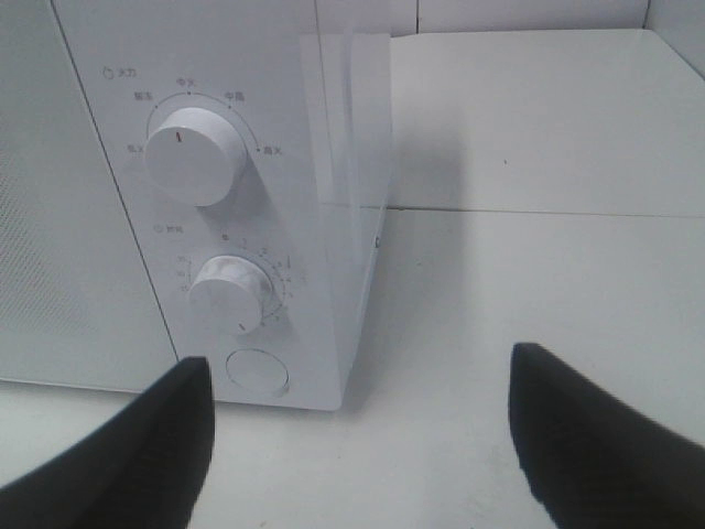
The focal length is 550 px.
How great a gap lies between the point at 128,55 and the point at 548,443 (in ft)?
0.646

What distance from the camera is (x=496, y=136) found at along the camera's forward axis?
63.3 centimetres

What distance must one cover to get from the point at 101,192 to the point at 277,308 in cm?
9.7

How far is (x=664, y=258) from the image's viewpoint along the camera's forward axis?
1.476 ft

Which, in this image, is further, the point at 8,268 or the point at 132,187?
the point at 8,268

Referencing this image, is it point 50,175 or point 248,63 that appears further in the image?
point 50,175

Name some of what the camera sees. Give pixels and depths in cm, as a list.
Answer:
- round button (256, 371): 30.5 cm

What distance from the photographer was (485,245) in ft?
1.524

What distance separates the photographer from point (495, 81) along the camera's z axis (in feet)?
2.565

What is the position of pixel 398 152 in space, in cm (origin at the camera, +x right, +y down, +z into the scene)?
(4.9, -10.0, 60.0)

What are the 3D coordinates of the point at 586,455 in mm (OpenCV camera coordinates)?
(36, 33, 86)

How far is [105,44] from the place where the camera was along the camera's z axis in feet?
0.692

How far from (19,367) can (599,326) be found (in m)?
0.376

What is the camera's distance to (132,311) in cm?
29.3

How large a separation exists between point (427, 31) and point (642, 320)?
72.5 cm

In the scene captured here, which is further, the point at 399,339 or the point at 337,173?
the point at 399,339

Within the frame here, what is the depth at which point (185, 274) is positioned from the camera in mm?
270

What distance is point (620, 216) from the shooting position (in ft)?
1.635
